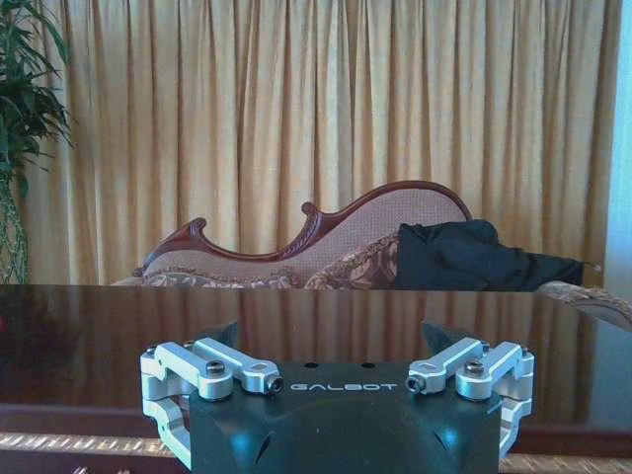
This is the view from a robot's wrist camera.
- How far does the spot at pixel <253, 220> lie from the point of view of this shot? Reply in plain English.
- About 2.5 m from the camera.
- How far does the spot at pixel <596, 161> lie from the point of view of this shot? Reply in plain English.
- About 2.3 m from the camera.
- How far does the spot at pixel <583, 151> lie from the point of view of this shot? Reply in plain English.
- About 2.3 m from the camera.
